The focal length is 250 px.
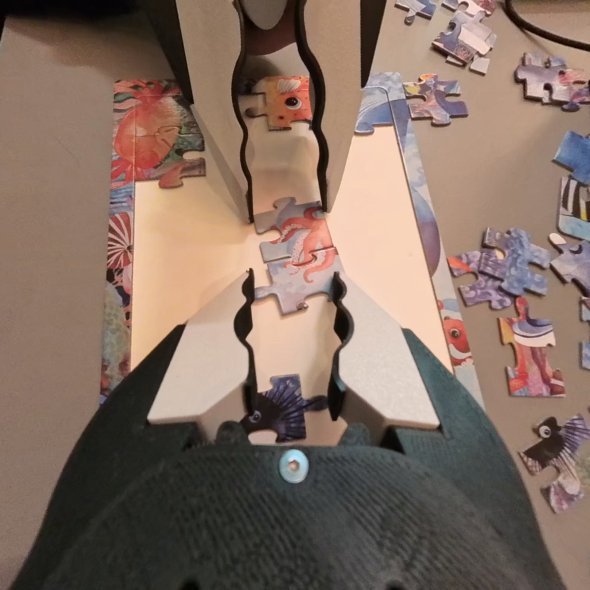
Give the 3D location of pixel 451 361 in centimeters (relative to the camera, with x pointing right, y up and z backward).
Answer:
(9.6, -4.0, -15.1)

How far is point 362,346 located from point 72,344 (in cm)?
16.1

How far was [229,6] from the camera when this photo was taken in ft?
0.33

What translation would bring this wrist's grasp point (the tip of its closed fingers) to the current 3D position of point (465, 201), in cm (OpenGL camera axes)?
(12.2, 5.2, -2.4)

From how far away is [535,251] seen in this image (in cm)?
17.0

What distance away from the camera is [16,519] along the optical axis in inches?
4.80

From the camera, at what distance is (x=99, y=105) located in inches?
6.97

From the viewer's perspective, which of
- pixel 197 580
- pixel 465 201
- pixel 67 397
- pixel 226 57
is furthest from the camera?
pixel 465 201

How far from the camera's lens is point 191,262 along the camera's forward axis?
0.16m

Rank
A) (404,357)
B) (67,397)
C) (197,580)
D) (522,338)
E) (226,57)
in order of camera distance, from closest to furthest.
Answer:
(197,580)
(404,357)
(226,57)
(67,397)
(522,338)

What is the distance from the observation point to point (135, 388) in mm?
69

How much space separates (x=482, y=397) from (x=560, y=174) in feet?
0.59

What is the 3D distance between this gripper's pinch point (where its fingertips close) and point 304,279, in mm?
9

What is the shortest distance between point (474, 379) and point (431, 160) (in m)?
0.15

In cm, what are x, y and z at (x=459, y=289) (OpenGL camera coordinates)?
(10.8, 0.3, -16.2)

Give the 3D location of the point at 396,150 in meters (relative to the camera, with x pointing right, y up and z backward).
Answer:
(0.075, 0.107, -0.184)

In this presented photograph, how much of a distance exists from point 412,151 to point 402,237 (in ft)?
0.23

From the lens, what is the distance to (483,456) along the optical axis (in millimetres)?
55

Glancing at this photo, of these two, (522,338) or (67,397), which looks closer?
(67,397)

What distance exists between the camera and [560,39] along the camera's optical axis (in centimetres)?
20.5

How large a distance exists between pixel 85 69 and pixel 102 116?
0.05 metres

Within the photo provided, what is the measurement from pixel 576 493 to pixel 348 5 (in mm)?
270

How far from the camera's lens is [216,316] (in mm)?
96

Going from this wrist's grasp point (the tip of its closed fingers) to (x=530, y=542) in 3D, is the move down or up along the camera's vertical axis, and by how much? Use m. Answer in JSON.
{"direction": "down", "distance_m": 0.058}

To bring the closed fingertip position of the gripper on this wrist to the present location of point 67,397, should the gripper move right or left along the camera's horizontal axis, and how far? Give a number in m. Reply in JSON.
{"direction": "left", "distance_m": 0.124}

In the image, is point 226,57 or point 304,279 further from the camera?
point 304,279

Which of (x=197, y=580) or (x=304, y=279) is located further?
(x=304, y=279)
